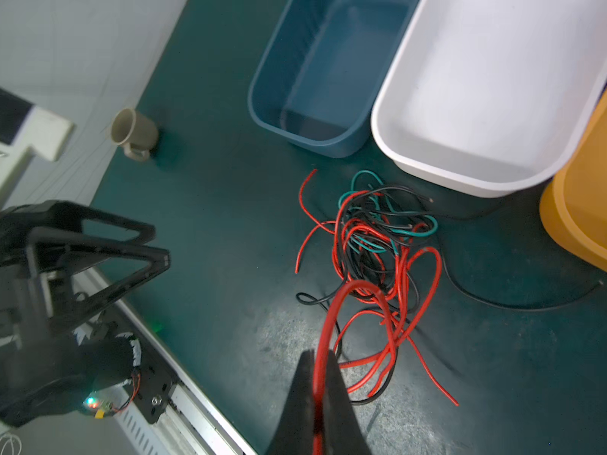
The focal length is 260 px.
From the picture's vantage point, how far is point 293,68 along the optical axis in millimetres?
361

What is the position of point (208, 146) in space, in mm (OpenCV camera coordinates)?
(-158, -128, 437)

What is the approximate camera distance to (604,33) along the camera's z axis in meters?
0.192

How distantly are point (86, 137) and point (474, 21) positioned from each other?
68.0 centimetres

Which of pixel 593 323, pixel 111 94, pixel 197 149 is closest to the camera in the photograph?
pixel 593 323

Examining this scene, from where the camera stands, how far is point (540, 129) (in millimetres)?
235

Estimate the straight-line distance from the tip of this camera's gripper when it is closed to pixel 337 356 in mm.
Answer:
219

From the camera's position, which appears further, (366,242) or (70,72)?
(70,72)

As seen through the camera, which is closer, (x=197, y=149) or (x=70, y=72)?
(x=197, y=149)

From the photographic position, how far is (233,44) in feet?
1.485

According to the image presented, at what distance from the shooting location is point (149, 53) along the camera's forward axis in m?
0.553

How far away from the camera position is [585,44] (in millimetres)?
222

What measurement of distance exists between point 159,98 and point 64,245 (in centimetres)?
44.5

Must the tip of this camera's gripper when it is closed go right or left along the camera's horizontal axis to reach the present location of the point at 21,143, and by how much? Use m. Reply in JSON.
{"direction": "left", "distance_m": 0.190}

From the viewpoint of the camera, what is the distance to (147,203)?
18.81 inches

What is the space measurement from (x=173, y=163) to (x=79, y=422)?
1.407 feet

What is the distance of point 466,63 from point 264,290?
1.161 ft

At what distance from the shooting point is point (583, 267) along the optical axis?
0.702ft

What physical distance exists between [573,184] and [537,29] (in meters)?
0.162

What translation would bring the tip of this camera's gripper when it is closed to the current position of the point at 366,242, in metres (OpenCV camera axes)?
(0.068, -0.032, 0.192)

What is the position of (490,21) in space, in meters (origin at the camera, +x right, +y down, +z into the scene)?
(0.211, -0.219, 0.272)

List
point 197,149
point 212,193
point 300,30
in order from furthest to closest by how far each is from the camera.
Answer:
point 197,149 > point 212,193 > point 300,30

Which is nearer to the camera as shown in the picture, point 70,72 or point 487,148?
point 487,148

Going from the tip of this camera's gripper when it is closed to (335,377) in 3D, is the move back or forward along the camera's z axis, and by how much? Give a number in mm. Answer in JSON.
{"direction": "back", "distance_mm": 17}

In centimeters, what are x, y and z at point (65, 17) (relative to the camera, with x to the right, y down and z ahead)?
(-39.8, -33.0, 44.4)

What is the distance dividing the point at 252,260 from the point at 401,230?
7.94 inches

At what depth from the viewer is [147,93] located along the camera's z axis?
53.6 centimetres
